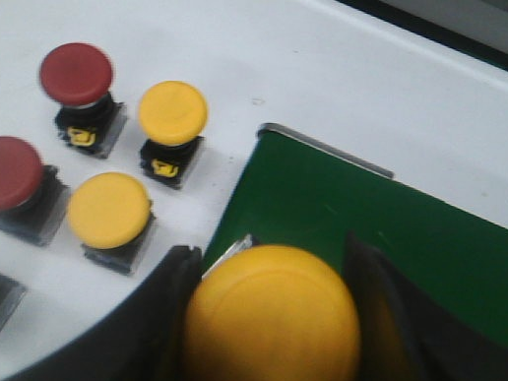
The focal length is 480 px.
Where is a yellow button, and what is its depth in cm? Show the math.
Pixel: (109, 206)
Edge pixels: (92, 177), (125, 243)
Span in the image = √((125 − 92)² + (243 − 177)²) = 74 px
Physical span ≈ 3.7 cm
Distance from the camera = focal length × physical span ÷ span in the image = 480 × 3.7 ÷ 74 = 24.0 cm
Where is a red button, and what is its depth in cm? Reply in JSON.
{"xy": [75, 73], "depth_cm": 26.3}
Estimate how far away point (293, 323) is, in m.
0.097
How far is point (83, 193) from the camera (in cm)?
24.0
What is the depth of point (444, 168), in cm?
36.2
